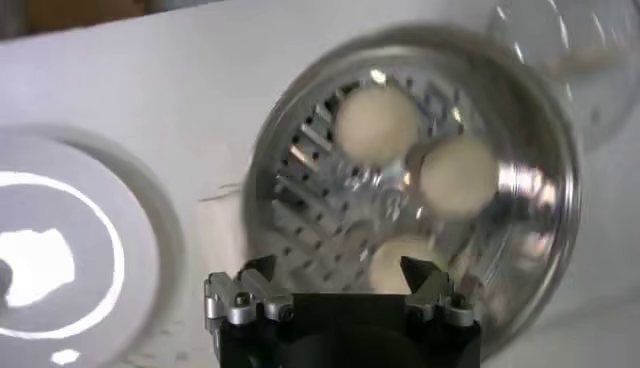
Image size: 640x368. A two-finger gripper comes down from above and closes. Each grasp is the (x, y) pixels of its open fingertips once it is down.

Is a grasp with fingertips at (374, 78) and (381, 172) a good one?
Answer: Yes

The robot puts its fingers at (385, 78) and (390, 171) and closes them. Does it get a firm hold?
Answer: Yes

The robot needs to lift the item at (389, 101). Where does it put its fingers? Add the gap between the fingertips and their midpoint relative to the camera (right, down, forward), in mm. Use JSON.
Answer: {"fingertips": [[330, 125], [421, 124]], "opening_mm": 88, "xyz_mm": [49, -56, 304]}

